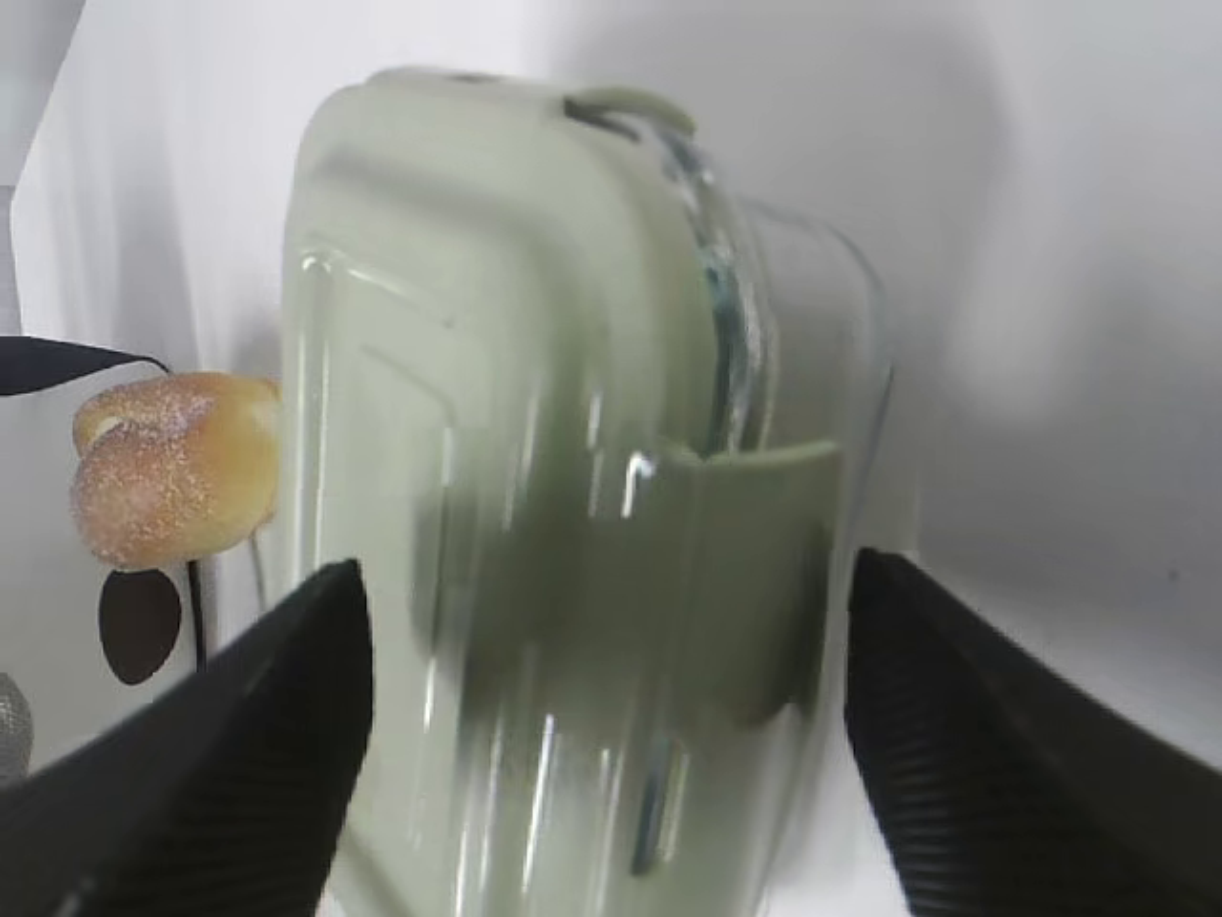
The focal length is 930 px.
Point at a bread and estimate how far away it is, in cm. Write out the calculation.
Position in the image: (180, 449)
Edge pixels: (174, 377), (174, 562)
Span in pixels = 562 - 377 = 185 px
Physical span ≈ 6.3 cm
Depth = focal length · physical span / span in pixels = 930 · 6.3 / 185 = 31.7 cm
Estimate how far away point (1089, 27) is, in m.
0.108
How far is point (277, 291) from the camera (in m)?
0.333
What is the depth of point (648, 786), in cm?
10.8
